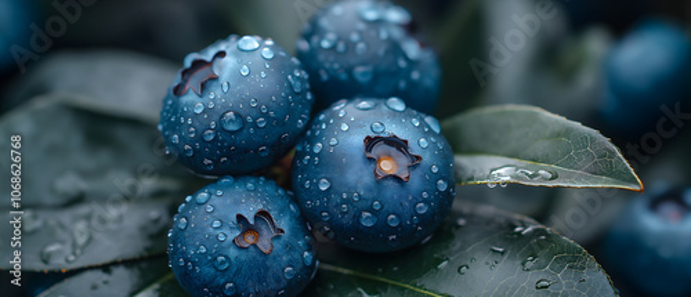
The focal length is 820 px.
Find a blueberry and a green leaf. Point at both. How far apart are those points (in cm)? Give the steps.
Blueberry: pixel (373, 174), depth ≈ 7.5 cm
Green leaf: pixel (534, 151), depth ≈ 8.1 cm
Difference in the image plane ≈ 1.6 cm
Depth difference = 8.1 - 7.5 = 0.6 cm
Total distance = sqrt(difference in the image plane^2 + depth difference^2) = sqrt(1.6^2 + 0.6^2) = 1.7 cm
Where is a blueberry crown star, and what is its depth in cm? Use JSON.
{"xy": [390, 156], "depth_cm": 7.6}
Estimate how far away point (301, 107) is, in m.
0.081
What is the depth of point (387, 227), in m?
0.077
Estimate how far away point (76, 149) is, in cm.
10.2
